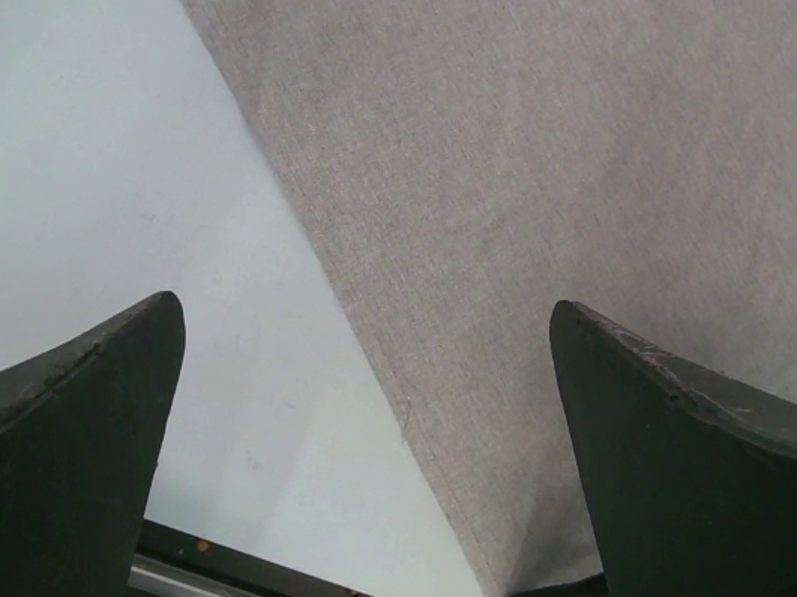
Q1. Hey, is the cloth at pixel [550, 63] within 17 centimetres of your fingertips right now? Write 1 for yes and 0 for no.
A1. 0

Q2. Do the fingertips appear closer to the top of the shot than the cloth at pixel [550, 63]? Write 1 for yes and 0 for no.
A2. 0

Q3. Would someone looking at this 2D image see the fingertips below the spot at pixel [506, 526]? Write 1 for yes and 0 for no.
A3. 0

